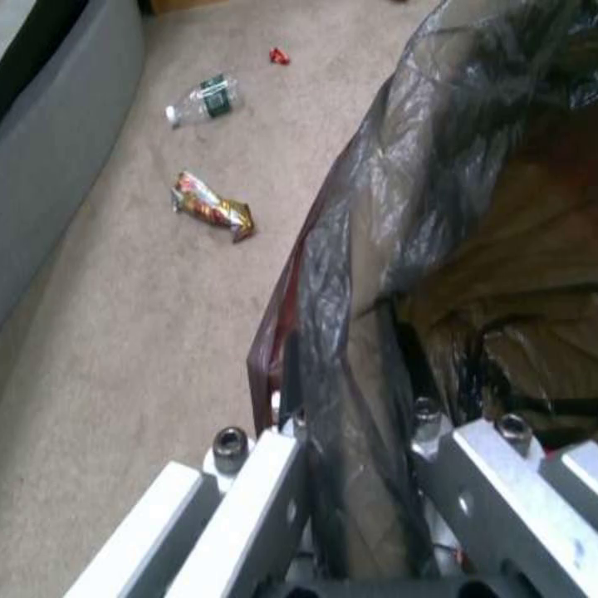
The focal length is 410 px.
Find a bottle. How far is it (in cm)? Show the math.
Pixel: (216, 96)
Opposite edges: (166, 117), (237, 87)
Apparent size = sqrt((237 - 166)^2 + (117 - 87)^2) = 77 px
Actual size ≈ 18.7 cm
Distance = focal length * actual size / apparent size = 410 * 18.7 / 77 = 99.6 cm
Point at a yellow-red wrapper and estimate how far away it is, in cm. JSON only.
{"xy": [193, 198], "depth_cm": 80.3}
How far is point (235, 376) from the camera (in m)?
0.609
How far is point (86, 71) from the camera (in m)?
0.905
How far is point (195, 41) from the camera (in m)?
1.260
